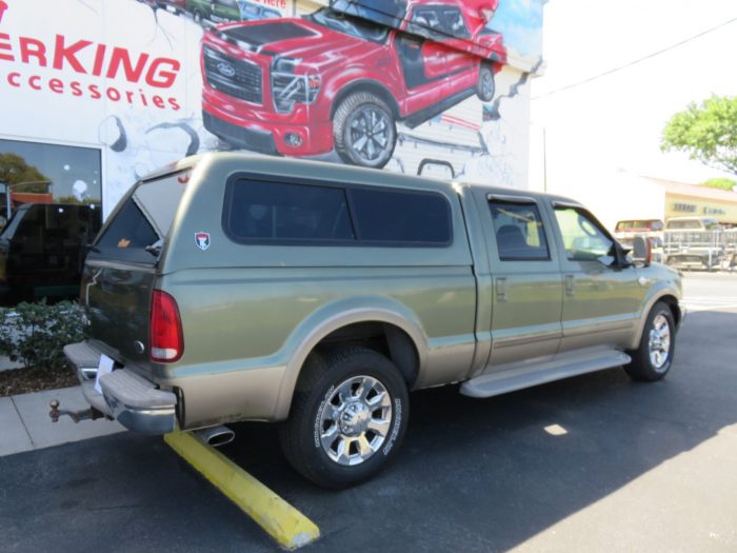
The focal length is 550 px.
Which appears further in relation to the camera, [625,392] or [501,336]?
[625,392]

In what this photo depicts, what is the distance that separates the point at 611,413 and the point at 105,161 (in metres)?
6.24

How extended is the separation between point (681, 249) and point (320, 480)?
22.6 meters

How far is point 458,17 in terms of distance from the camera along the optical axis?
10.2 meters

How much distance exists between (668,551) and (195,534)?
7.73ft

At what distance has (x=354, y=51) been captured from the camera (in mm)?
8867

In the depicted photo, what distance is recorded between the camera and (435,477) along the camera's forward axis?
11.3ft

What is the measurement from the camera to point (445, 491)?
3273mm

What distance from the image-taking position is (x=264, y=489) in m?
3.03

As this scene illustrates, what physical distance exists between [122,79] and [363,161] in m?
3.86

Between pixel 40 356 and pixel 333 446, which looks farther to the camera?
pixel 40 356

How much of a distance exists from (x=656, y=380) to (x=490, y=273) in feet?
9.21

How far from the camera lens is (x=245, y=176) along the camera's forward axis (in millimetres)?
3035

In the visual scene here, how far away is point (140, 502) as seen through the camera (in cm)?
315

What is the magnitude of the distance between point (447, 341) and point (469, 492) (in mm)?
954

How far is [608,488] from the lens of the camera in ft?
10.8

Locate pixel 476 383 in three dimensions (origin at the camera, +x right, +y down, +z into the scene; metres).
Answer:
(0.78, 0.77, 3.94)

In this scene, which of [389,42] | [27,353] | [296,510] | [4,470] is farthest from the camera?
[389,42]

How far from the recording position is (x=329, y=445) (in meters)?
3.21

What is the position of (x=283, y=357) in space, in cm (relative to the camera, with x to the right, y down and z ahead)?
(-46, 44, 295)

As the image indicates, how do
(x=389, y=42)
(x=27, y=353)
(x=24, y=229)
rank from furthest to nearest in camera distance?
(x=389, y=42)
(x=24, y=229)
(x=27, y=353)

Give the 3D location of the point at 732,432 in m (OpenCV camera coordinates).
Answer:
(2.80, 1.20, 4.22)

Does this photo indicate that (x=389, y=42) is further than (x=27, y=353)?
Yes
